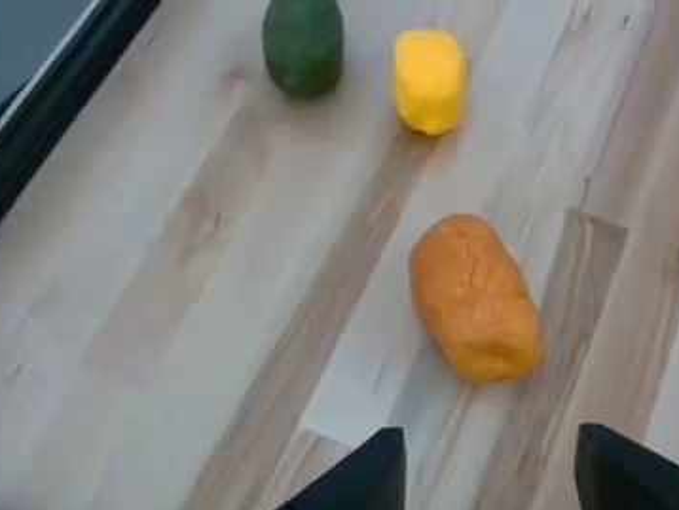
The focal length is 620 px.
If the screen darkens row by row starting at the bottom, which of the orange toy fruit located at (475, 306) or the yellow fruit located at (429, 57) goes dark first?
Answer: the orange toy fruit
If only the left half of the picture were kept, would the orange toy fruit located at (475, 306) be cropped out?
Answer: yes
